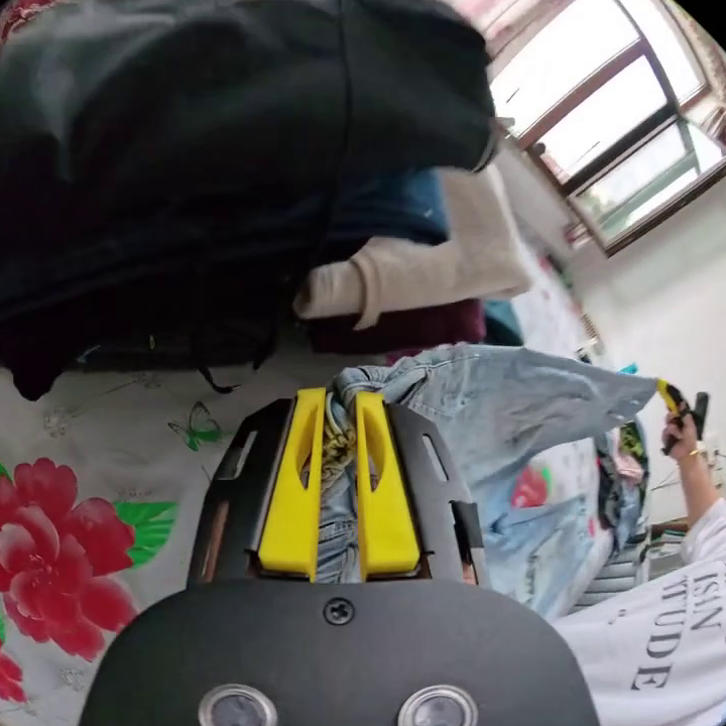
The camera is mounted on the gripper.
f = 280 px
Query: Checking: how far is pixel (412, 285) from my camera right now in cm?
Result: around 24 centimeters
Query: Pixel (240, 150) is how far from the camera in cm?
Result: around 7 centimeters
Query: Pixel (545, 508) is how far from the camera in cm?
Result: around 44 centimeters
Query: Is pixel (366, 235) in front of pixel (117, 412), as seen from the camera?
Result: yes
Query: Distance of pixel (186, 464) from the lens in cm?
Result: around 20 centimeters
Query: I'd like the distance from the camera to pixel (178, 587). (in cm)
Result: around 15 centimeters
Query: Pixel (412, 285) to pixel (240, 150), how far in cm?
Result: around 19 centimeters
